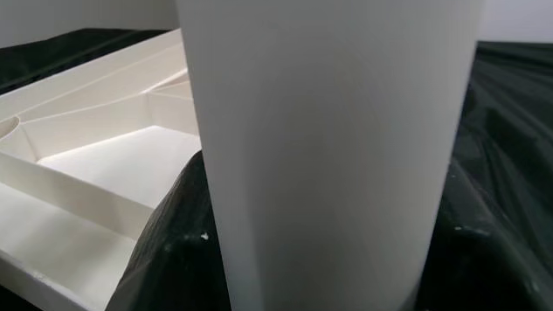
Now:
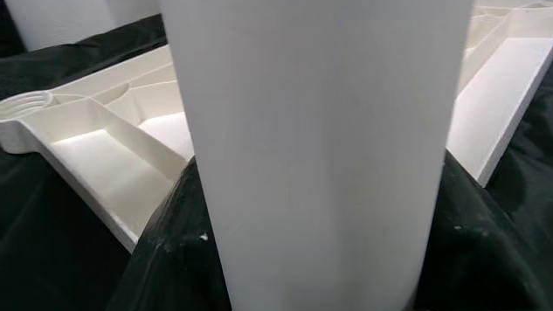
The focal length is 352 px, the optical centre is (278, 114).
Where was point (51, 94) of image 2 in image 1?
out of view
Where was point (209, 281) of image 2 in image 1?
on the gripper
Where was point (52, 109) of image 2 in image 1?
out of view
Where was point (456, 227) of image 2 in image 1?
on the gripper
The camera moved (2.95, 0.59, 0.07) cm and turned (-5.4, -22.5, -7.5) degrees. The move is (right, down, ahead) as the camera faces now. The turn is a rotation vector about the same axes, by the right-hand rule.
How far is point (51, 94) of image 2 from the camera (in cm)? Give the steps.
Match in image 1: out of view, so can't triangulate
Depth ~ 25.5 cm
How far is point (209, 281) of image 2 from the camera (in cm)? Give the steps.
Match in image 1: it moves with the camera, so can't triangulate
Depth ~ 6.1 cm
